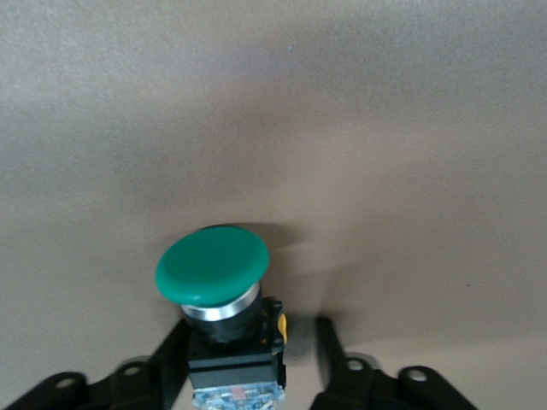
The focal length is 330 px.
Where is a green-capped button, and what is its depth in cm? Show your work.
Pixel: (208, 268)
Edges: (161, 291), (263, 241)
Apparent size = √((263 − 161)² + (291 − 241)²) = 114 px
True size ≈ 3.8 cm
Depth = focal length × true size / apparent size = 330 × 3.8 / 114 = 11.0 cm
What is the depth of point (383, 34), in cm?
10.2
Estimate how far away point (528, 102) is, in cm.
11.0
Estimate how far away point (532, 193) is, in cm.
12.4
